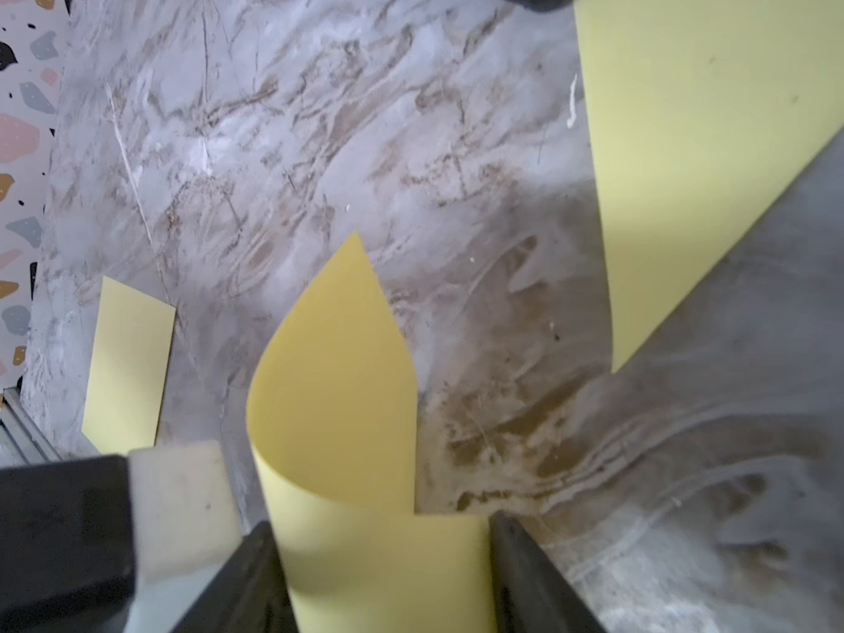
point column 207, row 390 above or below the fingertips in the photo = above
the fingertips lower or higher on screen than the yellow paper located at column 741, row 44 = lower
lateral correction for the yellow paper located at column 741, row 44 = right
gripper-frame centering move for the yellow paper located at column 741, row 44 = 10 centimetres to the right and 10 centimetres up
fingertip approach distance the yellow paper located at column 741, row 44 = 8 centimetres
